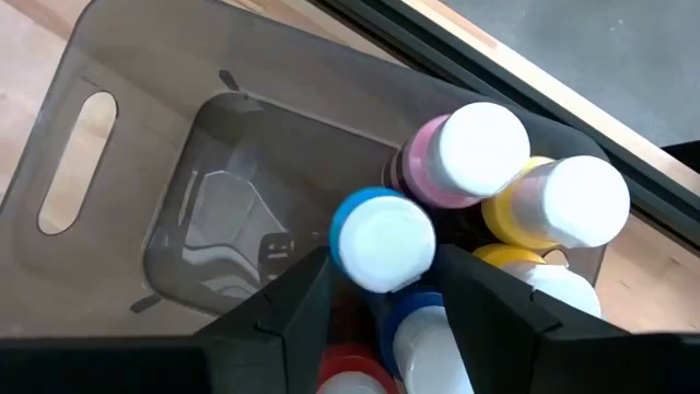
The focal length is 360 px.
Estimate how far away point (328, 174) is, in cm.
20.2
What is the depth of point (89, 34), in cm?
19.9
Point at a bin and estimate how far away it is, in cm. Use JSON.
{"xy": [121, 143], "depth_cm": 19.8}
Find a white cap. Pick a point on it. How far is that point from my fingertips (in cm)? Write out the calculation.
Where the fingertips would meet: pixel (392, 257), depth ≈ 10.9 cm
White cap: pixel (383, 241), depth ≈ 9.8 cm
Forward = object depth − fingertip depth = 9.8 − 10.9 = -1.1 cm
Right of the fingertips ≈ -0.3 cm
Down from the fingertips ≈ -0.6 cm
Distance = √(forward² + right² + down²) = √((-1.1)² + (-0.3)² + (-0.6)²) = 1.3 cm
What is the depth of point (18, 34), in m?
0.20
